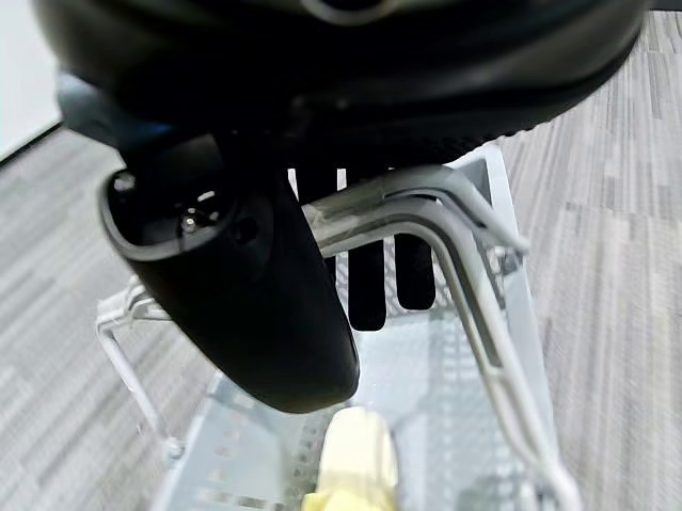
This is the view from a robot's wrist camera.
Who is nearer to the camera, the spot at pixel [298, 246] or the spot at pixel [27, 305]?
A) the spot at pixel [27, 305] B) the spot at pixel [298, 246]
B
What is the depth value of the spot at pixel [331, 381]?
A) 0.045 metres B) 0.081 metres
B
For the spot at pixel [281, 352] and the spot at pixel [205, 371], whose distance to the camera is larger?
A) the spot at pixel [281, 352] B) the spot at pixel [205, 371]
B
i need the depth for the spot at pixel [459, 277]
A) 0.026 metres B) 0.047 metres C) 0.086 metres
C
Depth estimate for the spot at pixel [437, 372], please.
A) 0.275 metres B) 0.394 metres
B
